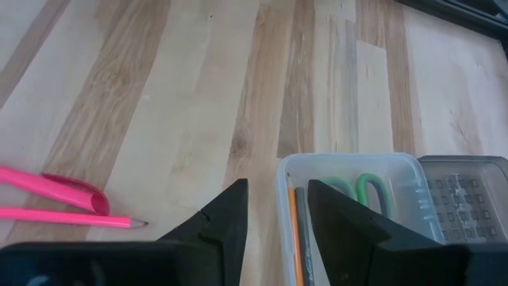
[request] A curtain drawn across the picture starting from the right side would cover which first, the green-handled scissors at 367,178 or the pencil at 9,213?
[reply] the green-handled scissors
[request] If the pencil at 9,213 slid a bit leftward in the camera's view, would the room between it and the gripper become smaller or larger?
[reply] larger
